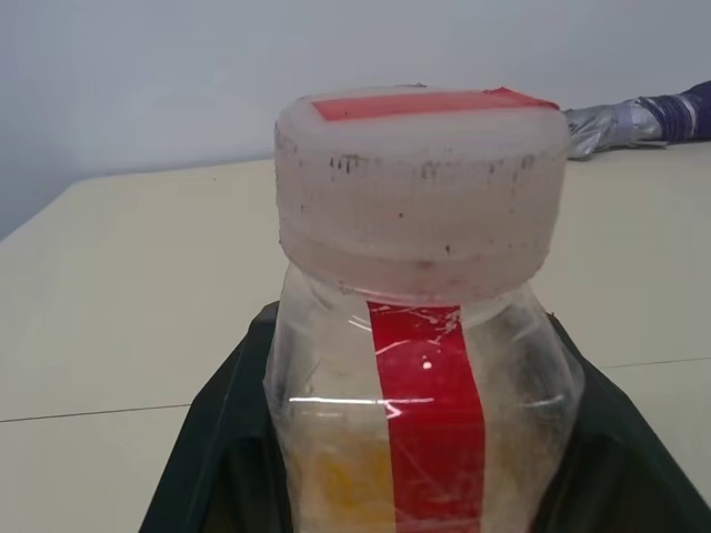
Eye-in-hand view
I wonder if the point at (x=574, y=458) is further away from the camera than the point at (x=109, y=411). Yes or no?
no
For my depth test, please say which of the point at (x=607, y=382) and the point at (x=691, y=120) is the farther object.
Probably the point at (x=691, y=120).
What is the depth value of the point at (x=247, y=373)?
6.8 centimeters, roughly.
